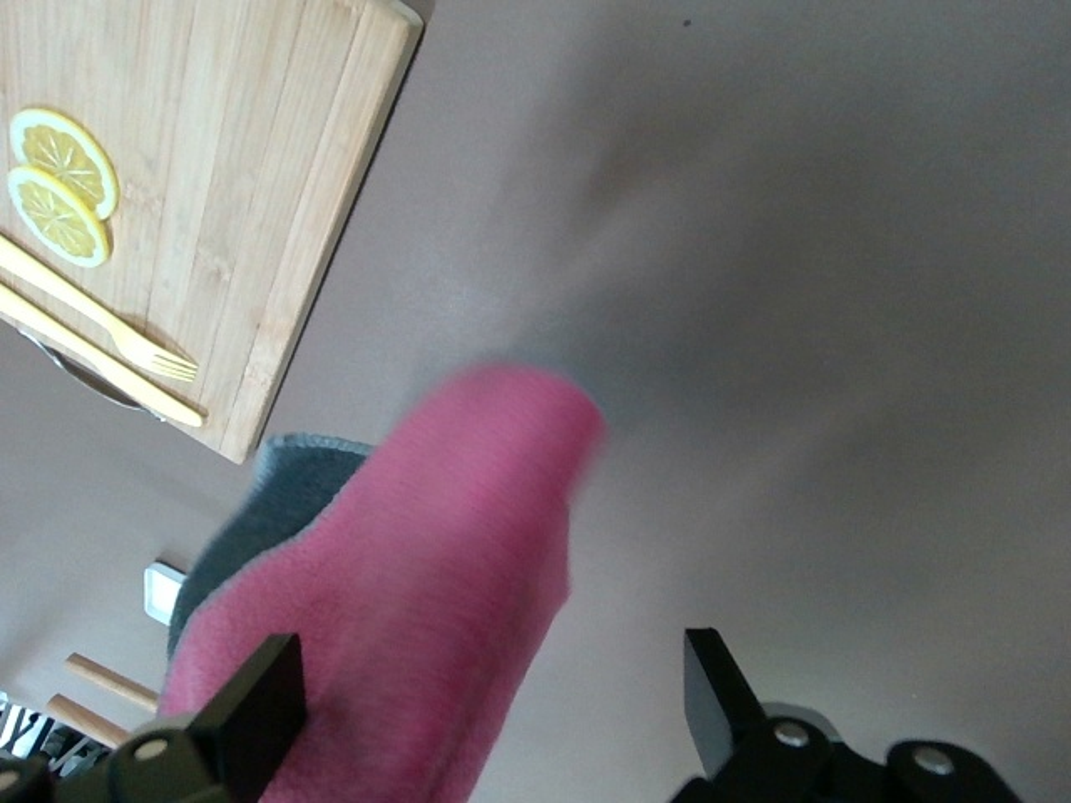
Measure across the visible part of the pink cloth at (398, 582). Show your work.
True span ≈ 7.5 cm
Endpoints: (302, 535), (536, 649)
Span in pixels = sqrt((536 - 302)^2 + (649 - 535)^2) = 260 px
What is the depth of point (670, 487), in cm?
36.8
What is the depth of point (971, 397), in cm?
28.7
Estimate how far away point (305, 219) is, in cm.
31.3
